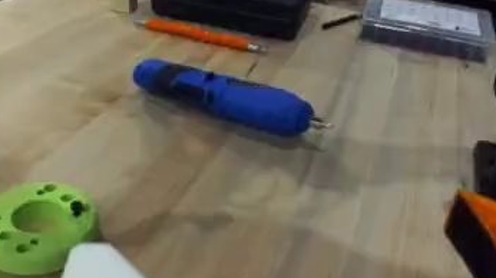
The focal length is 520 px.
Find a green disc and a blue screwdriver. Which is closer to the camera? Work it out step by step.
Green disc: at (36, 219), depth ≈ 40.6 cm
Blue screwdriver: at (257, 105), depth ≈ 53.1 cm
Comparison: 40.6 < 53.1
Closer to the camera: green disc
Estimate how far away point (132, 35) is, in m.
0.742
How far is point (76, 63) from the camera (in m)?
0.650
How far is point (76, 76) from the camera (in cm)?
62.1
